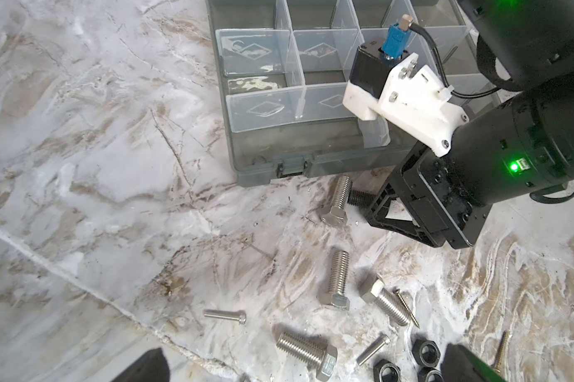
Prompt: What's the distance from my viewpoint to the open box near [258, 168]?
(a) 24.0 centimeters
(b) 14.1 centimeters
Response: a

Prompt: lateral/vertical alignment correction for the open box near [258, 168]
(a) right by 3.9 centimeters, then up by 0.7 centimeters
(b) left by 3.9 centimeters, then up by 0.7 centimeters
Response: b

Prompt: Distance the end effector must still advance to draw level with the screws near [334, 276]?
(a) 8.9 centimeters
(b) 14.3 centimeters
(c) 5.5 centimeters
Response: b

Prompt: left/right distance from the fingertips to the screws near [334, 276]
(a) left by 2.7 centimeters
(b) right by 2.7 centimeters
Response: b

